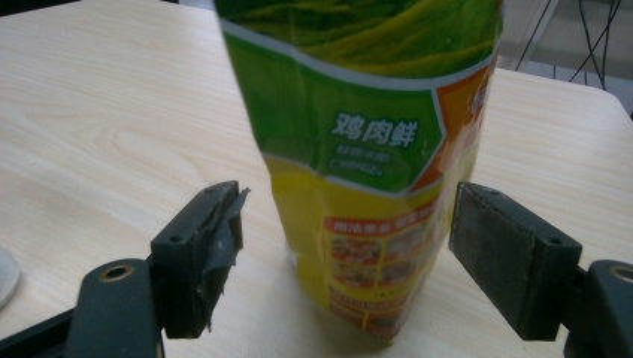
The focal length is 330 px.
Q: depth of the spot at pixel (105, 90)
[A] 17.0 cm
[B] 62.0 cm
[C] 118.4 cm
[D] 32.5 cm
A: D
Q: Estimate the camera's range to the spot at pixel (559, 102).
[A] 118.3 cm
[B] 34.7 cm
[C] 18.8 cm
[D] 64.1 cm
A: B
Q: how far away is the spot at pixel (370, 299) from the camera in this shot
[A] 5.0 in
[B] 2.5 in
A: A
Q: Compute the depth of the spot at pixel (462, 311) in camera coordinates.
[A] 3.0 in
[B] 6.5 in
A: B
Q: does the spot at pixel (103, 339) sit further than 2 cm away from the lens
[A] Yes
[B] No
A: A
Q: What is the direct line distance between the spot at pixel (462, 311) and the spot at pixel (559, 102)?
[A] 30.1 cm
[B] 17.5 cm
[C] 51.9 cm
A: A
